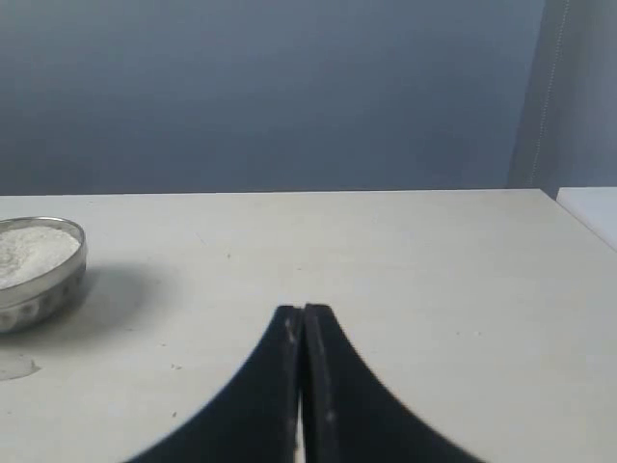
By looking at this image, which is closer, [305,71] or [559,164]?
[305,71]

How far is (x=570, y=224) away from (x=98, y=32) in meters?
0.767

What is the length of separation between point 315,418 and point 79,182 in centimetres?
93.2

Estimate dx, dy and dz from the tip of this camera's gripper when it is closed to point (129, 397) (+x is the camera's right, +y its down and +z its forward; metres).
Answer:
(-0.132, 0.107, 0.238)

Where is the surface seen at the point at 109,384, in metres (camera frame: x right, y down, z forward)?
(-0.152, 0.133, 0.370)

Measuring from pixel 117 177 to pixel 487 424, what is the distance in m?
0.776

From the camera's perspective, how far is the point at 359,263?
20.49 inches

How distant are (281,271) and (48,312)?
8.57 inches

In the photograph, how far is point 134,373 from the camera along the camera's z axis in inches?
14.96

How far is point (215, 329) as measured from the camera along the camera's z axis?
425 millimetres

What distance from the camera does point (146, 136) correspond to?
87.4 cm

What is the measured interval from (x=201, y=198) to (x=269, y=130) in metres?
0.265

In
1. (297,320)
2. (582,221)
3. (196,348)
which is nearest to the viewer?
(297,320)

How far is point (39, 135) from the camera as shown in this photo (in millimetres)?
856

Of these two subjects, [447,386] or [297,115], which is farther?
[297,115]

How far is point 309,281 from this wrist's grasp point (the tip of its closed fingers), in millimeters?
373

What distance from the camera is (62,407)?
0.350m

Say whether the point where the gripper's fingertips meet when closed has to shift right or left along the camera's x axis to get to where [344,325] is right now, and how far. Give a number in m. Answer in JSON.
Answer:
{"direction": "right", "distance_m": 0.035}

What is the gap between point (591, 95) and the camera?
0.857 m

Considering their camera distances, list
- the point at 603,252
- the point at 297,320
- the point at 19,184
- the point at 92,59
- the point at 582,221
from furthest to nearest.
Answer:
the point at 19,184 > the point at 92,59 > the point at 582,221 > the point at 603,252 > the point at 297,320

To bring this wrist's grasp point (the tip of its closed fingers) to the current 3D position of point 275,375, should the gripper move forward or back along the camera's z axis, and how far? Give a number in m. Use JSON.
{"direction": "back", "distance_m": 0.038}

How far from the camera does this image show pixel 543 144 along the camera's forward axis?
0.941 meters

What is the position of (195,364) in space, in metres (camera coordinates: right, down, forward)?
(-0.090, 0.124, 0.388)

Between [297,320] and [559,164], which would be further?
[559,164]

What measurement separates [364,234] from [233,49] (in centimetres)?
44.0

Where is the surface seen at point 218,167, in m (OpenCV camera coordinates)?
(-0.170, -0.086, 0.912)

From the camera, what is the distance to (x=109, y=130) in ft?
2.832
